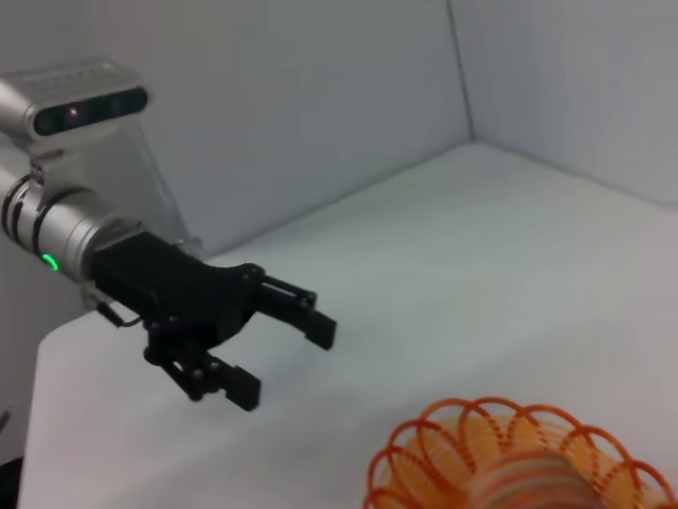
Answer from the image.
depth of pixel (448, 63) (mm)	794
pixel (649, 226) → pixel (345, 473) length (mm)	334
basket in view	Y
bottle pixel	bottle not found
